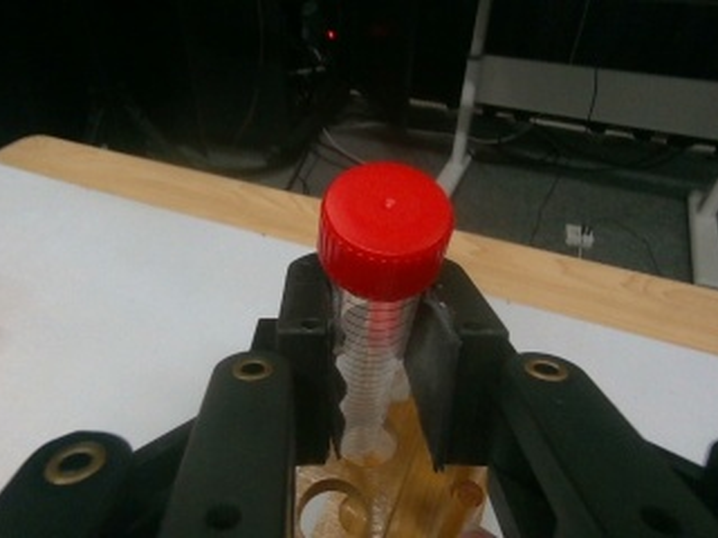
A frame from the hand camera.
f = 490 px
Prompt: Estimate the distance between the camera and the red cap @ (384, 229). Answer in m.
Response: 0.07

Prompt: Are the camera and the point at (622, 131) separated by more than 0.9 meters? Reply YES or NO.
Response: YES

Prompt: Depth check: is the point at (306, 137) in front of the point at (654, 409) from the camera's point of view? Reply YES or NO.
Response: NO

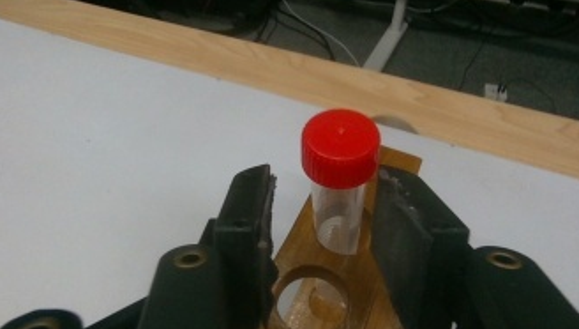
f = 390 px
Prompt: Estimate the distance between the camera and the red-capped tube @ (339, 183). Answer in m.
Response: 0.08

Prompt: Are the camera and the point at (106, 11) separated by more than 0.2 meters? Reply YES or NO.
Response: YES

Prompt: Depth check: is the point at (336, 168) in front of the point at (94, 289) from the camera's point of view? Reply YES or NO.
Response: YES

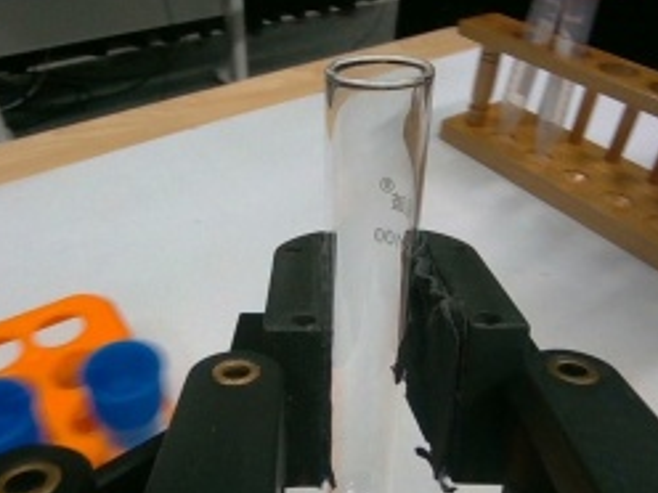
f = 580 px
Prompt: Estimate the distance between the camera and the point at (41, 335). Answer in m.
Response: 0.27

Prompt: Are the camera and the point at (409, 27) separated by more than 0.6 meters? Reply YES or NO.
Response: YES

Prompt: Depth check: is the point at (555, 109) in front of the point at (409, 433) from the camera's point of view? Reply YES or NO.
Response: NO

